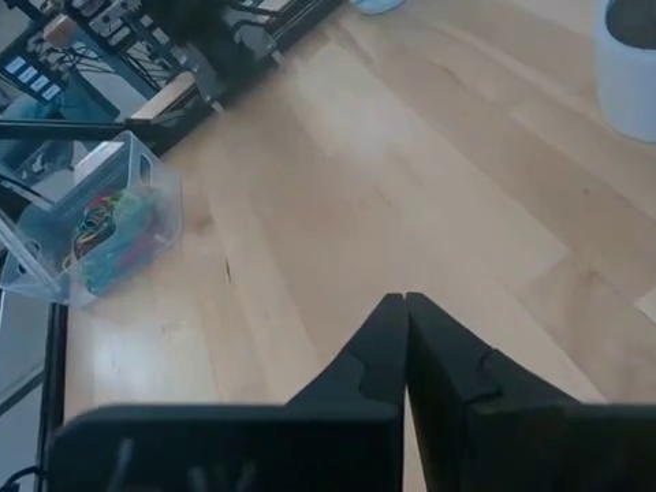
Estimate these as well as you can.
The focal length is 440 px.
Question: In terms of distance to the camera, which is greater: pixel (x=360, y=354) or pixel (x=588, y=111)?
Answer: Pixel (x=588, y=111).

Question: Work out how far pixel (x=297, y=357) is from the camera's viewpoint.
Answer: Approx. 13.8 inches.

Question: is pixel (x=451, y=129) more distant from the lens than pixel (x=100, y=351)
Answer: No.

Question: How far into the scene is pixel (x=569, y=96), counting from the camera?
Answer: Approx. 13.2 inches.

